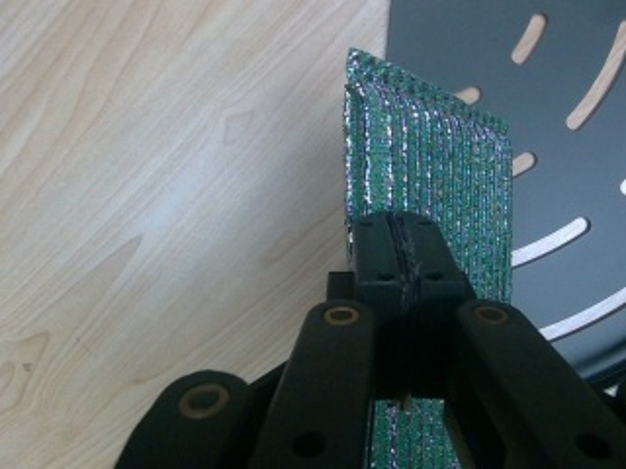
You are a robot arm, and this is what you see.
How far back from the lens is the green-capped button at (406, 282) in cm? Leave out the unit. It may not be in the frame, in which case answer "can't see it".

can't see it

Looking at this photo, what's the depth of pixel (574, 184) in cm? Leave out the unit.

18.8

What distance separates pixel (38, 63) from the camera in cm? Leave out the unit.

22.5

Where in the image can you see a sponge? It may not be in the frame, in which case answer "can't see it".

(421, 167)

